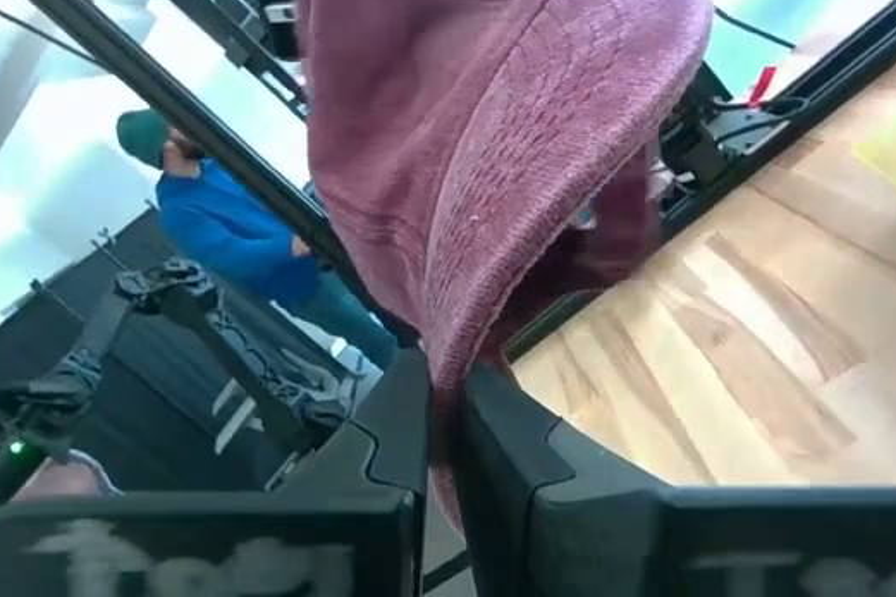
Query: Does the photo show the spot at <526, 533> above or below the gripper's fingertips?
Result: In the photo, the spot at <526, 533> is below the gripper's fingertips.
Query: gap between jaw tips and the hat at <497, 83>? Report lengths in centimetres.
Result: Estimated at 5.8 cm.
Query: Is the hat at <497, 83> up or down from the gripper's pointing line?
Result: Shift up.
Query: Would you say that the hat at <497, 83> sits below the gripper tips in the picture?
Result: No.
